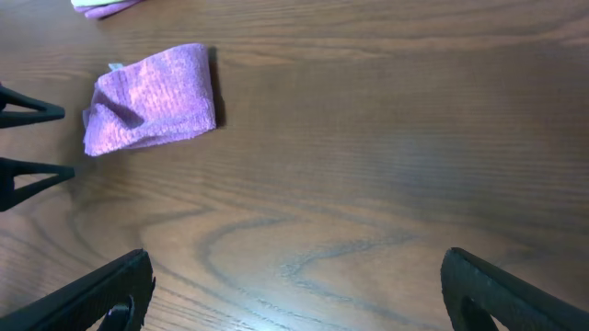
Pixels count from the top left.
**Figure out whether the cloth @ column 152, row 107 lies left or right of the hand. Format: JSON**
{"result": "left"}

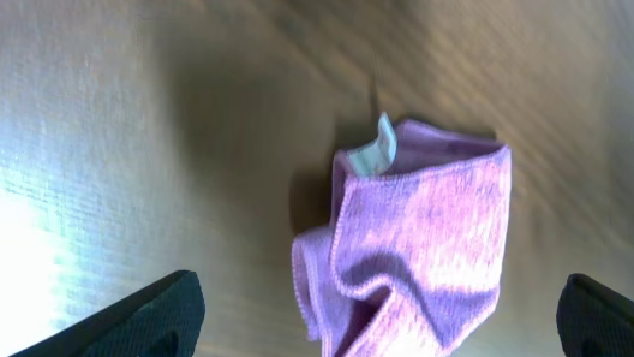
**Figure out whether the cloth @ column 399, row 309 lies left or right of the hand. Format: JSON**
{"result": "right"}

